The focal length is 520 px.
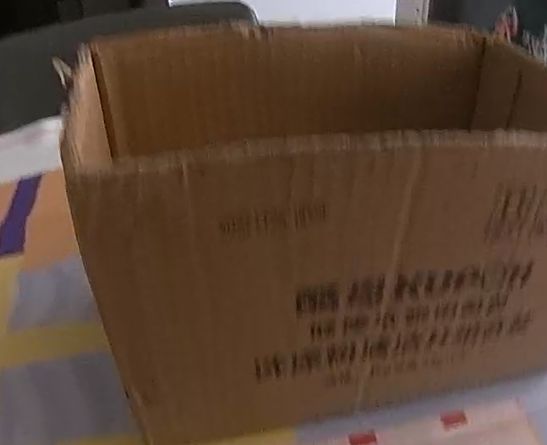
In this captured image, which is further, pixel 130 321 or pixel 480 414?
pixel 480 414

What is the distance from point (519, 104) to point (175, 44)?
0.631 feet

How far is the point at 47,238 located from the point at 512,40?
383 millimetres

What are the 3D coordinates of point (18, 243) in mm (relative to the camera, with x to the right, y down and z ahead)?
(-199, 7, 376)

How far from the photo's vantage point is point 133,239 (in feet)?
0.490

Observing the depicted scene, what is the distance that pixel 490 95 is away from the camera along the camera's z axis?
301 mm

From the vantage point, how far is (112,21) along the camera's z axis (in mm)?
615

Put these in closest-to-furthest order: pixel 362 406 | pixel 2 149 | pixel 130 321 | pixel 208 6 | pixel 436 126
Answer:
pixel 130 321 < pixel 362 406 < pixel 436 126 < pixel 2 149 < pixel 208 6

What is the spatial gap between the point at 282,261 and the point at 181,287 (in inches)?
1.32

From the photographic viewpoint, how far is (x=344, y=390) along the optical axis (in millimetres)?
223

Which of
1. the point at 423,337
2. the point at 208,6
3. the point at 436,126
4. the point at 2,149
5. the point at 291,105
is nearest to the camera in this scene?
the point at 423,337

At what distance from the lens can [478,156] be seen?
15.9cm

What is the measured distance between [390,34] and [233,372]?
206 millimetres

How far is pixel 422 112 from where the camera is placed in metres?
0.313

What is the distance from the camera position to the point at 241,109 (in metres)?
0.288

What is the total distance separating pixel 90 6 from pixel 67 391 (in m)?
1.438

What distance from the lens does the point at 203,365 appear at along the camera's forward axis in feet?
0.623

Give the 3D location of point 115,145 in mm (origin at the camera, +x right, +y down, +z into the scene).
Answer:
(-86, -46, 281)

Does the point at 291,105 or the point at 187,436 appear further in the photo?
the point at 291,105

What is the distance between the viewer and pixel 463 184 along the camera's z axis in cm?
16.5

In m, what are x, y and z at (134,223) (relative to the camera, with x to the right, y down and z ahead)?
(-0.040, -0.001, 0.146)

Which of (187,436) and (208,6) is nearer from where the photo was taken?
(187,436)

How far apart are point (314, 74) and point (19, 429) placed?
0.248 meters
